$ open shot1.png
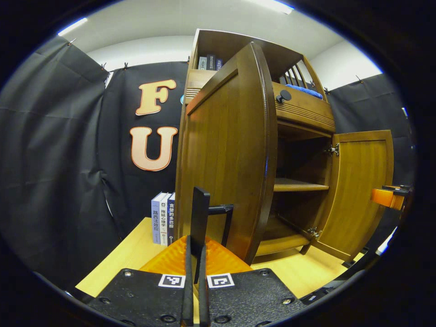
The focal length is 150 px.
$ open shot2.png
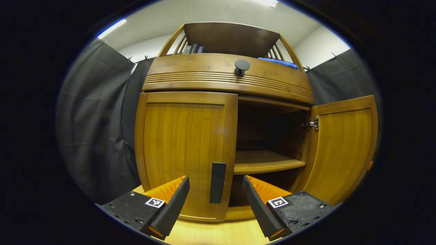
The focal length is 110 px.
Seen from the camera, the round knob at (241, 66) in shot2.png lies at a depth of 23.1 cm.
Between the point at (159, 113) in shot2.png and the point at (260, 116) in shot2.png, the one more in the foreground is the point at (159, 113) in shot2.png.
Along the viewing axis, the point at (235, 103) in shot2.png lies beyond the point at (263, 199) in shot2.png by 18.1 cm.
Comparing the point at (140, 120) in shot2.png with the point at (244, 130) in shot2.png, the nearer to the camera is the point at (140, 120) in shot2.png.
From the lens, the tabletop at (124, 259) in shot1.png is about 33.2 cm away.
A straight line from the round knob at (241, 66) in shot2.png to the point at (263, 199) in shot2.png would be 29.1 cm long.
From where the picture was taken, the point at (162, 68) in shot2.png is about 25.7 cm away.
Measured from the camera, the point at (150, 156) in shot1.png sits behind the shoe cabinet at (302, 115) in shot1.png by 46.6 cm.
